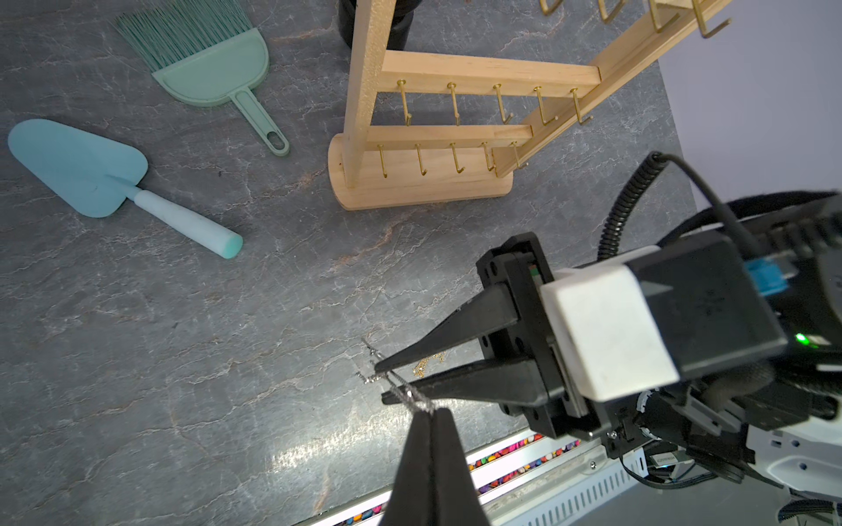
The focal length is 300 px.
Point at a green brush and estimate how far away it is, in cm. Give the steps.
Location: (197, 40)
Opposite edges: (182, 101), (263, 39)
Size in pixels = √((263 - 182)² + (101 - 39)²) = 102 px
Real size ≈ 11.3 cm
Distance from the camera = focal length × real size / size in pixels = 300 × 11.3 / 102 = 33.2 cm
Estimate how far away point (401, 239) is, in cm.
37.8
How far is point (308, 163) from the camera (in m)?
0.35
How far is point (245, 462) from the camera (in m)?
0.30
